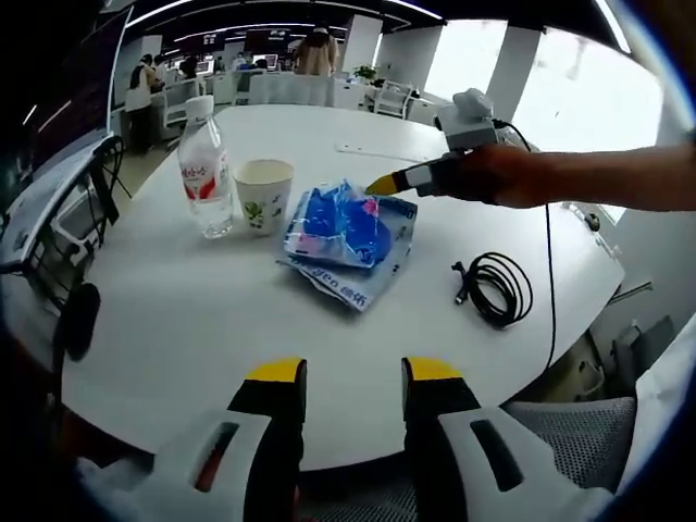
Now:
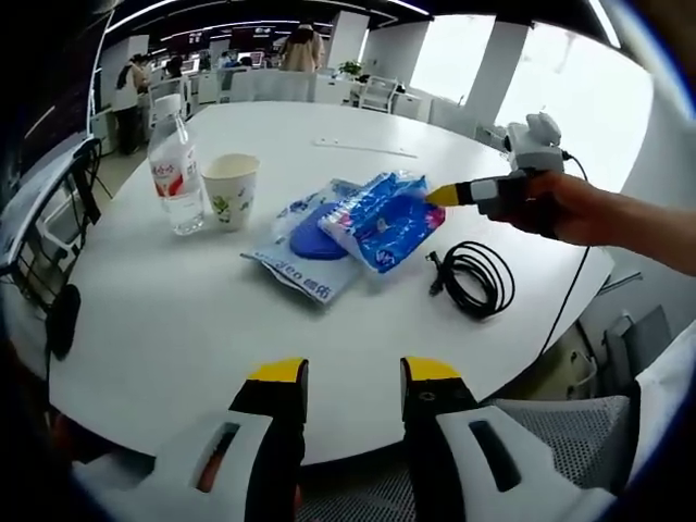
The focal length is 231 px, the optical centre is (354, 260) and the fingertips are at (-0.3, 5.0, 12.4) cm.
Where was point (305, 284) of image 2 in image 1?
[342, 292]
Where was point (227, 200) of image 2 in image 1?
[261, 206]
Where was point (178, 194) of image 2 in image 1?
[210, 197]
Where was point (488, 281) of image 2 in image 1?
[508, 290]
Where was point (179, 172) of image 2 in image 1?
[212, 175]
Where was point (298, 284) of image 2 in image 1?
[335, 292]
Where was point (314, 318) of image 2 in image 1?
[349, 325]
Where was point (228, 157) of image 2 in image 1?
[261, 162]
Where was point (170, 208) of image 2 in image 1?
[199, 211]
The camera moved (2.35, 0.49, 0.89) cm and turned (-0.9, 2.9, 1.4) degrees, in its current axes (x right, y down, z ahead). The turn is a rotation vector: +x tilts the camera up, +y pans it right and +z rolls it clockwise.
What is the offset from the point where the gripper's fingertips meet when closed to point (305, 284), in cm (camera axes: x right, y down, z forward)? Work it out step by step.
In image 1: (342, 292)
Lens distortion: small
Corrected for the turn = (342, 292) rotated by (0.9, -2.9, -1.4) degrees = (331, 289)
Shift in x = 331 − 305 = 26 px
Pixels from centre = 331 − 354 = -23 px
Depth = (focal length × move right − pixels from centre × move ahead) / shift = (231 × 2.35 − (-23) × 0.89) / 26 = (542.85 − (-20.47)) / 26 = 563.32 / 26 = 21.7 cm
Right of the camera ≈ -4.7 cm
Down from the camera ≈ 2.4 cm
From the fingertips = (right, down, depth) − fingertips = (-4.7, 2.4, 21.7) − (-0.3, 5.0, 12.4) = (-4.4, -2.6, 9.3) cm
Would the fingertips close on that exact spot? no
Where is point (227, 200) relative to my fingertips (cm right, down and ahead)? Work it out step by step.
In image 1: (261, 206)
Lens distortion: too large to triangulate
Estimated depth ≈ 22.5 cm
Right of the camera ≈ -14.3 cm
Down from the camera ≈ -6.7 cm
From the fingertips = (right, down, depth) − fingertips = (-14.3, -6.7, 22.5) − (-0.3, 5.0, 12.4) = (-14.0, -11.7, 10.1) cm
Would the fingertips close on that exact spot? no
